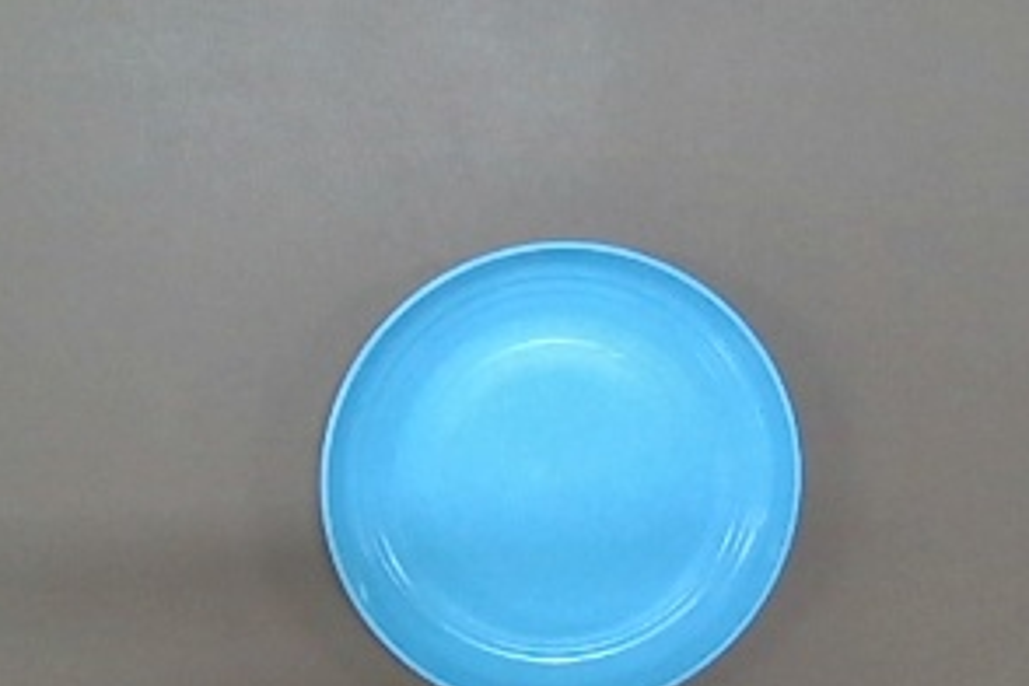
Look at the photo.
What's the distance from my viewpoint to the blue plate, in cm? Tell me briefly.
Close to 57.2 centimeters.
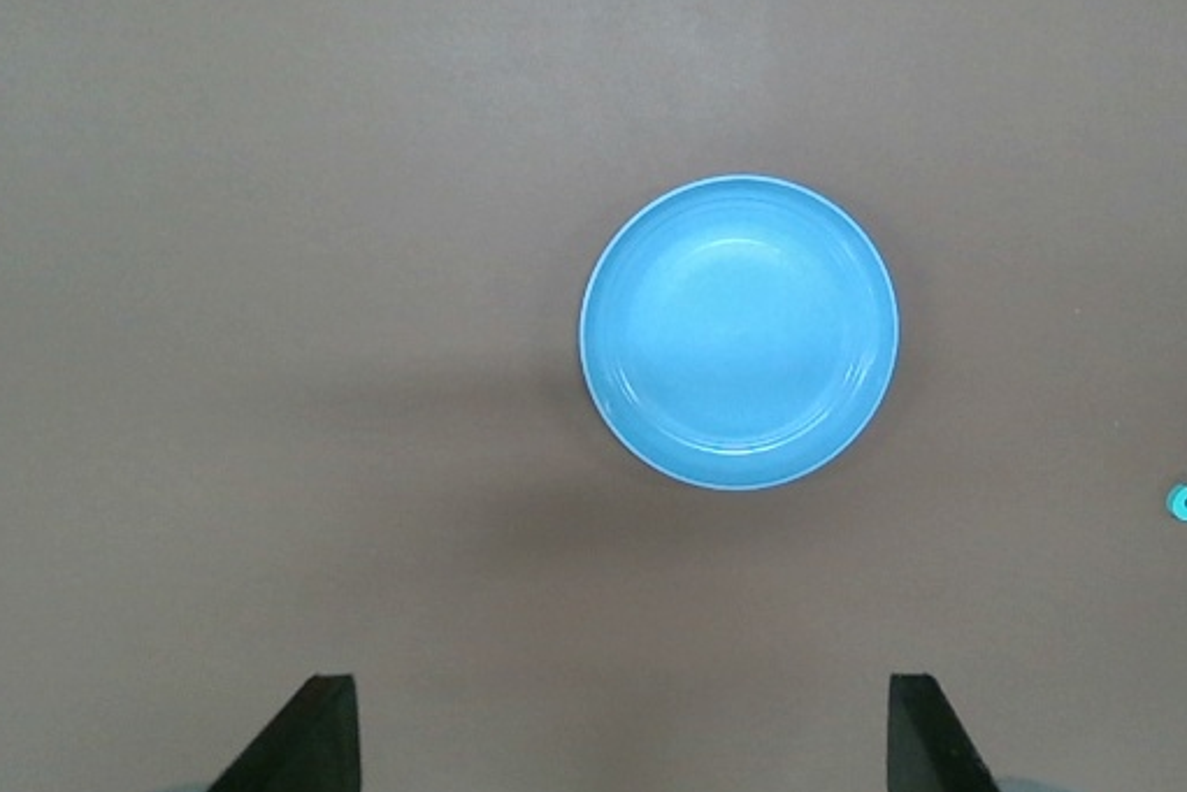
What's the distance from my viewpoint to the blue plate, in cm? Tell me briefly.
Close to 57.2 centimeters.
